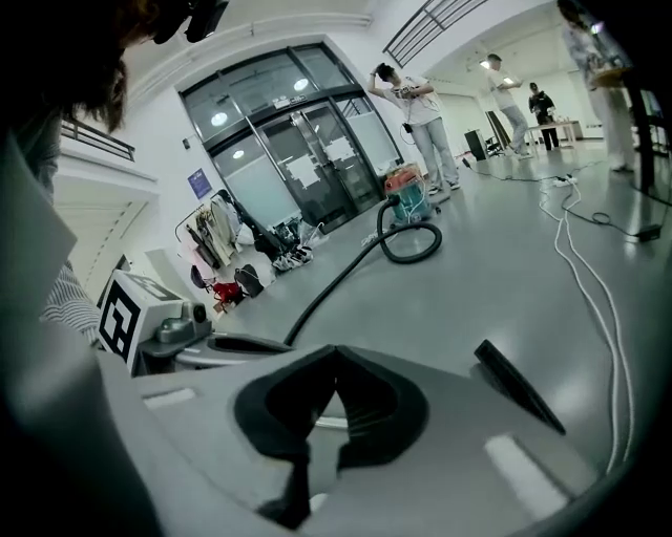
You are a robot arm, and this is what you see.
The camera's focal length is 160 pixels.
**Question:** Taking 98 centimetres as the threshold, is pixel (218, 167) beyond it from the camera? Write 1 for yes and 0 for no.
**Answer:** 1

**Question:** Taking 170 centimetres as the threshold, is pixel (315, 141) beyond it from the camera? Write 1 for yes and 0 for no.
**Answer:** 1

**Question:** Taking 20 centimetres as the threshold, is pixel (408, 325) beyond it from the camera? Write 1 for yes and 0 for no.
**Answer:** 1

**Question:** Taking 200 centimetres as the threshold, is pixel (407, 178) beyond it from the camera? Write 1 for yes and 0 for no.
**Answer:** 0

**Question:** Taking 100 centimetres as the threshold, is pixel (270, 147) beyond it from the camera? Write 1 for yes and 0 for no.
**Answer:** 1

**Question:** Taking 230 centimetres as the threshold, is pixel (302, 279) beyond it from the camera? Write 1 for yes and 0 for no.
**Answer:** 0

